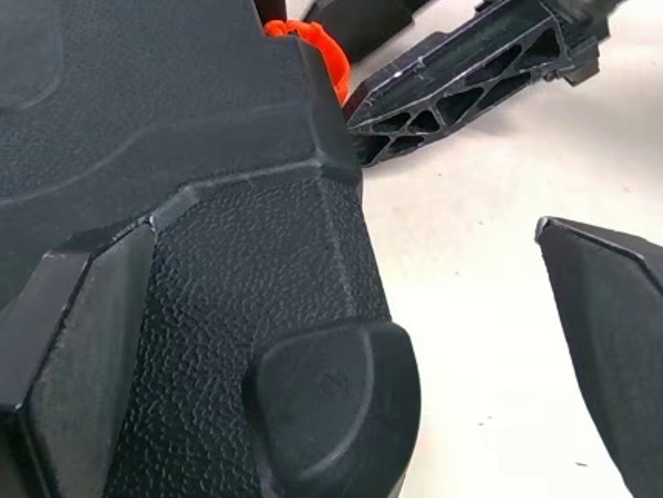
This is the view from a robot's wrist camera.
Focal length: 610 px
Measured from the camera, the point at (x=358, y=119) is 166 millimeters away.
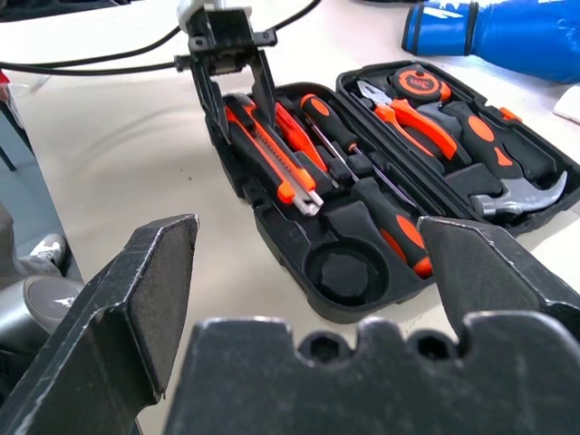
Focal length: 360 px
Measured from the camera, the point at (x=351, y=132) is 342 millimeters away.
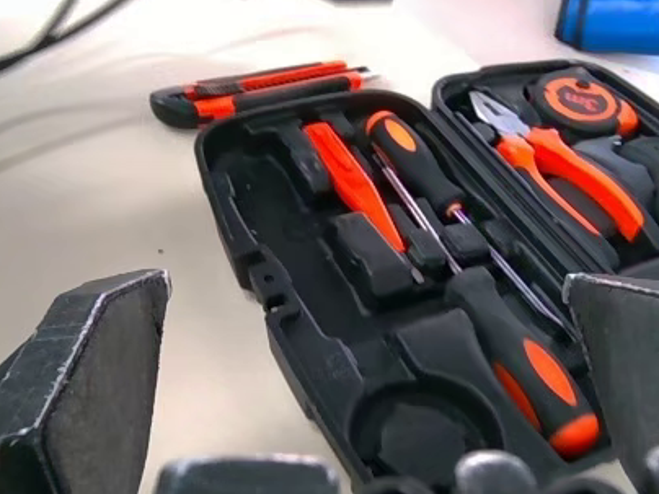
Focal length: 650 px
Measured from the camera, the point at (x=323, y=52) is 462 millimeters away.
